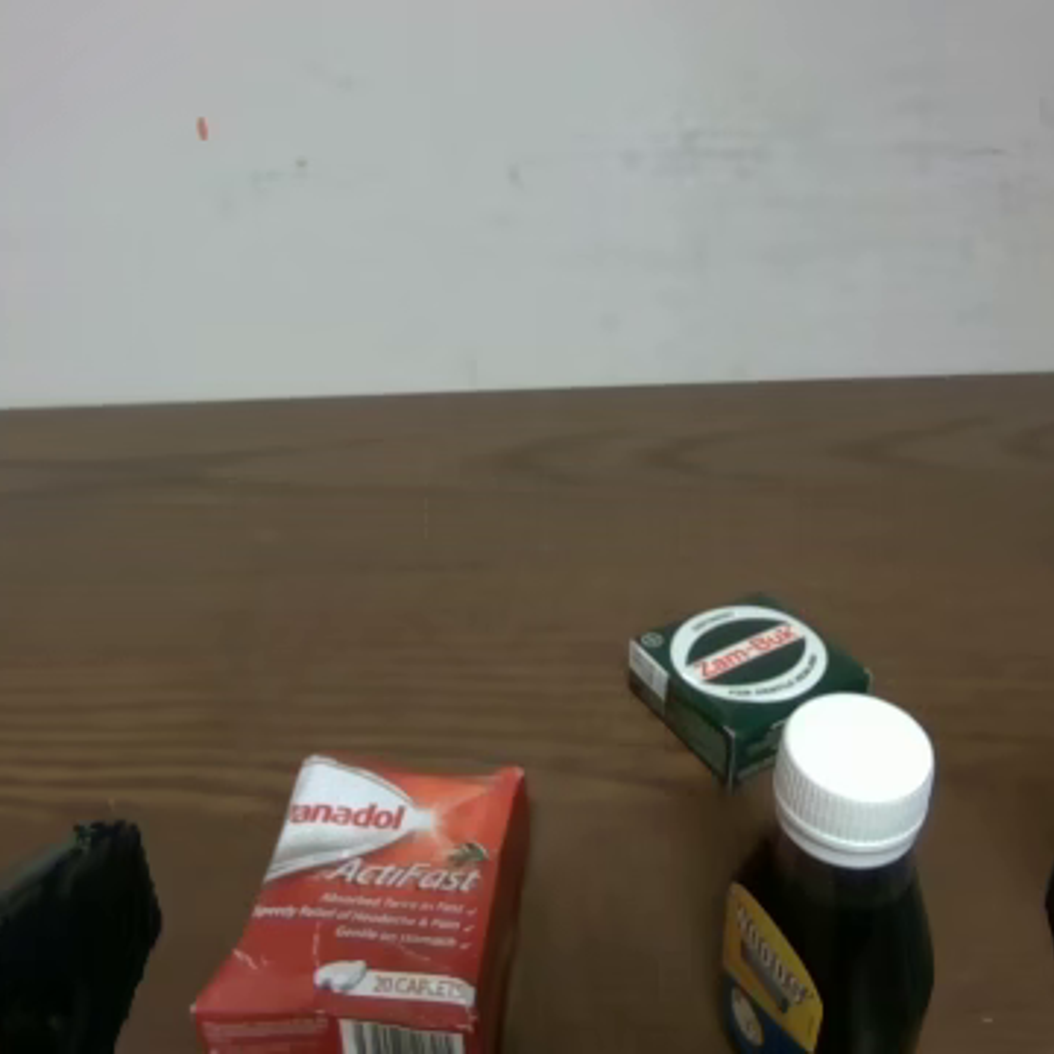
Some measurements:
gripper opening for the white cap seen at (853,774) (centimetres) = 2.9
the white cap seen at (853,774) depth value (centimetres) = 18.1
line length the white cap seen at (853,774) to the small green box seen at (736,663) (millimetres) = 162
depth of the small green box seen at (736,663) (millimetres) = 343
